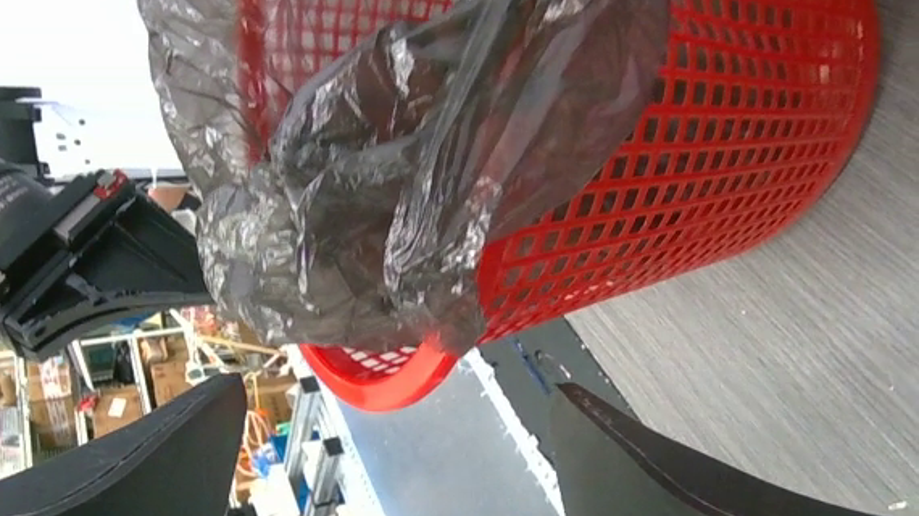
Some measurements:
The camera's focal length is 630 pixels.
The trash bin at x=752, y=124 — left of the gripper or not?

No.

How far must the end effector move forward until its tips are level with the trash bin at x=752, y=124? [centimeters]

Approx. 10.9 cm.

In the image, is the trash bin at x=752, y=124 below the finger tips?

No.

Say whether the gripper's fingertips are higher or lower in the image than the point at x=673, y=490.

Higher.

